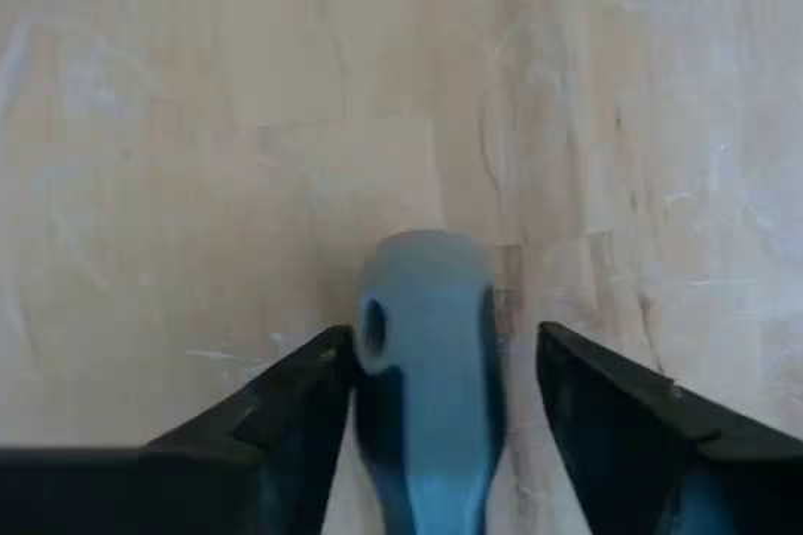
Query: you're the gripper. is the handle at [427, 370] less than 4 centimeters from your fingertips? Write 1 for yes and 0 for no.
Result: 1
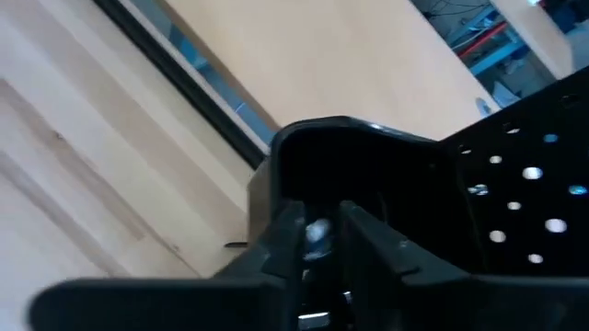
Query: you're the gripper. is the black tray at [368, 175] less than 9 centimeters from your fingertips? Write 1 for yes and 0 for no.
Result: 1
